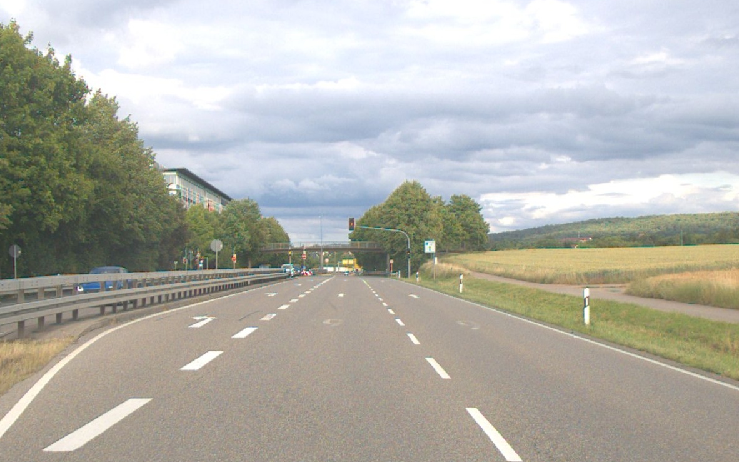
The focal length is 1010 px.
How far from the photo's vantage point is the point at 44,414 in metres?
9.99

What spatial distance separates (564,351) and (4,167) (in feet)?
121

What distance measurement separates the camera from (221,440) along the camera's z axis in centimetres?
857

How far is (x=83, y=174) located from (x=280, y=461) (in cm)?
5463

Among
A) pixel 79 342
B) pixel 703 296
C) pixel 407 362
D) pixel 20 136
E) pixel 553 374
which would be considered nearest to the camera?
pixel 553 374

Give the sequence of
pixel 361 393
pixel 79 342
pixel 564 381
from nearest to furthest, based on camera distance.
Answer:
pixel 361 393 → pixel 564 381 → pixel 79 342

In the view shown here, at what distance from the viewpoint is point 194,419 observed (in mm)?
9727

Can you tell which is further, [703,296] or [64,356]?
[703,296]

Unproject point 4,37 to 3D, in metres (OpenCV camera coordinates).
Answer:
(-18.76, -9.49, 51.74)

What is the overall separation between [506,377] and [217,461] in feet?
22.5

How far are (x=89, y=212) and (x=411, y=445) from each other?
184ft

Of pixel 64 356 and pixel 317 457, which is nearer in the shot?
pixel 317 457

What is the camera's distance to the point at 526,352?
17660 mm

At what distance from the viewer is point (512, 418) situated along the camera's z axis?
10075 millimetres

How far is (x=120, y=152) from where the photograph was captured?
249 ft

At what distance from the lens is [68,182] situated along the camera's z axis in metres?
53.1

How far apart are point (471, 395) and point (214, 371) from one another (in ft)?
13.9

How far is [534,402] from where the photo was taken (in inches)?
441

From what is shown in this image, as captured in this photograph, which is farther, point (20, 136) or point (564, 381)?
point (20, 136)

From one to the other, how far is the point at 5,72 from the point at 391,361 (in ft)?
133

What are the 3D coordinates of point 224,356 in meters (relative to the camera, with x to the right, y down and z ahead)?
(-2.39, 1.97, 16.54)

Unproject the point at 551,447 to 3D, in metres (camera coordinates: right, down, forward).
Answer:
(1.52, 1.72, 8.41)

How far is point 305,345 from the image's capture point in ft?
61.7
